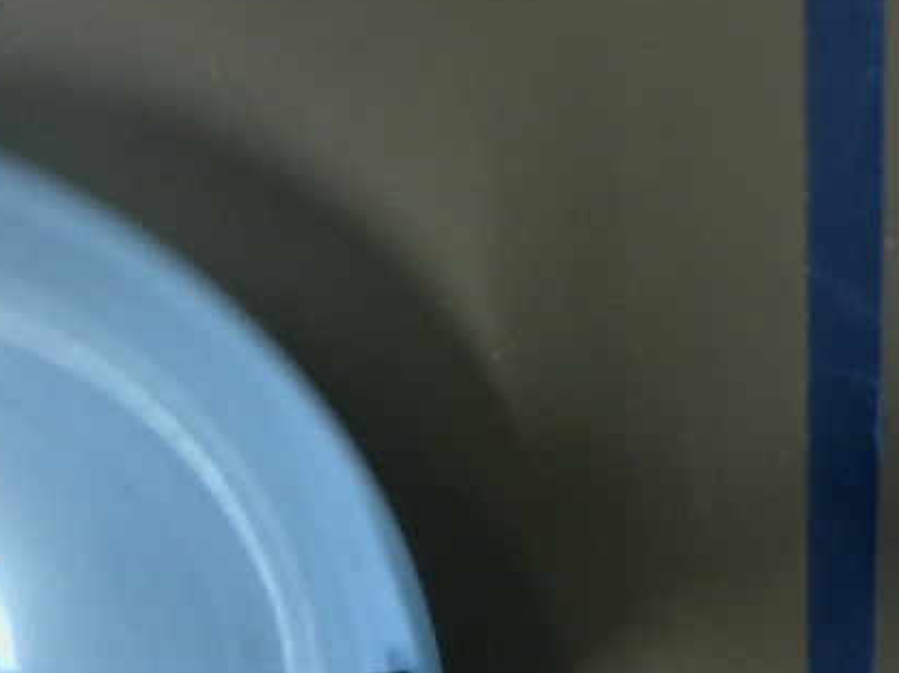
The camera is 144 millimeters above the table.
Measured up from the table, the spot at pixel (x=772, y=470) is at 0 millimeters.
